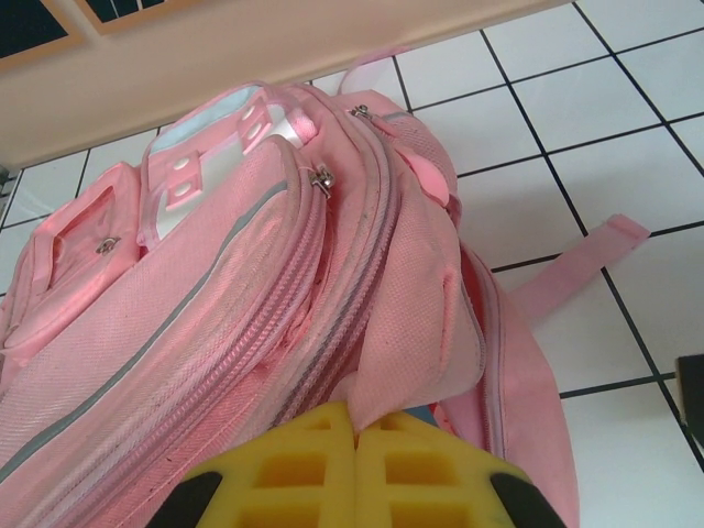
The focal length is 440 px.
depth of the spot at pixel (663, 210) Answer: Roughly 32.6 cm.
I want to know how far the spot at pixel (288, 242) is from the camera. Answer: Maybe 13.0 cm.
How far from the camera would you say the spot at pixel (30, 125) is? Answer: I'd estimate 55.5 cm.
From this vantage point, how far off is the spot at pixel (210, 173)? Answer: I'd say 29.1 cm.
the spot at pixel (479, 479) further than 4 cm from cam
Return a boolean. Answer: true
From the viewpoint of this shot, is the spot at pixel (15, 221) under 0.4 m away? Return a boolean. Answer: false
